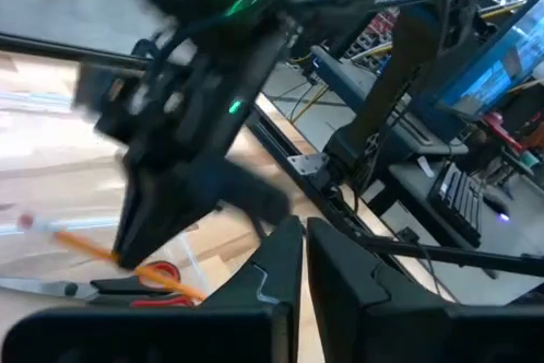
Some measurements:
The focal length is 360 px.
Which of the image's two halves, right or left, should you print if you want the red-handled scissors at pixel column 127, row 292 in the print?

Left

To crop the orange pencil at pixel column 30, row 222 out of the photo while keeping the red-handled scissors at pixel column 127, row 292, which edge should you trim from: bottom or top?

Top

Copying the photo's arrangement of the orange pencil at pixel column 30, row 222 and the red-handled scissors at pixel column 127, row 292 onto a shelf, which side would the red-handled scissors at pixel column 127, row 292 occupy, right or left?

Right

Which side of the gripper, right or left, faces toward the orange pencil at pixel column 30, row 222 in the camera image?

Left

